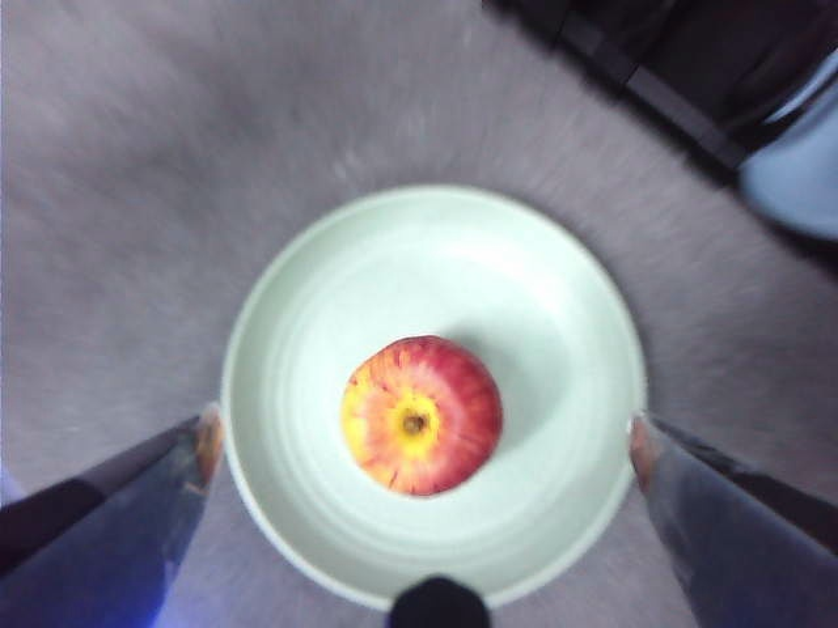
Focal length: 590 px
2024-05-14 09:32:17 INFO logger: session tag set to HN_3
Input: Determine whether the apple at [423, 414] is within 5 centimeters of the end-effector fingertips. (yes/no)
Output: No.
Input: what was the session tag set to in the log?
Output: the session tag was set to HN_3.
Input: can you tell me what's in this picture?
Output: a red and yellow apple sits on a pale green plate on a grey surface, with gripper fingers at the lower edges and some blurry dark and blue things in the top right.
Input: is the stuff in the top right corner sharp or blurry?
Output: blurry
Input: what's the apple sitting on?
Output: a pale green plate
